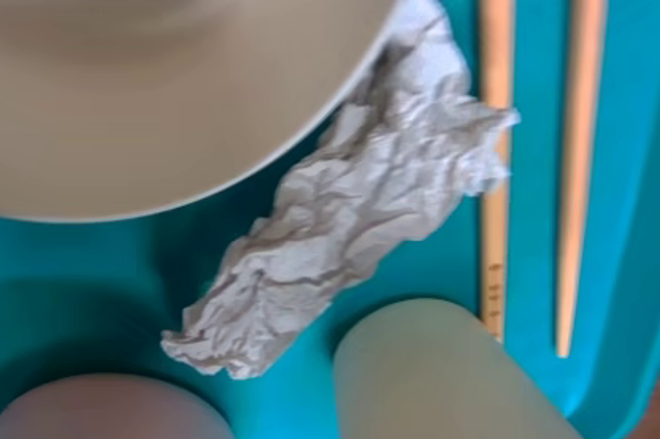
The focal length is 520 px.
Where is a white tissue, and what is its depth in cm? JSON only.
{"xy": [406, 157], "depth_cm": 11.8}
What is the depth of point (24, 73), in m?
0.120
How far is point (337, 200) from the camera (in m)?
0.116
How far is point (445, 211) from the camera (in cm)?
12.9
